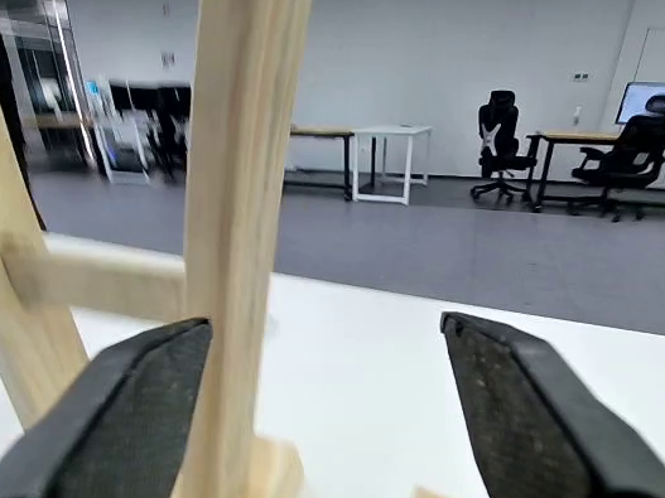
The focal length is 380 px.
The distance from the camera to the spot at pixel (143, 373) comes out to 6.7 centimeters.
The 3D distance between the spot at pixel (211, 58) and the spot at pixel (564, 407) comes to 11.0 centimeters.
The spot at pixel (468, 378) has a depth from the camera of 8.2 centimeters.
The spot at pixel (211, 58) is at a depth of 10.4 centimeters.
The spot at pixel (222, 230) is at a depth of 11.7 centimeters.
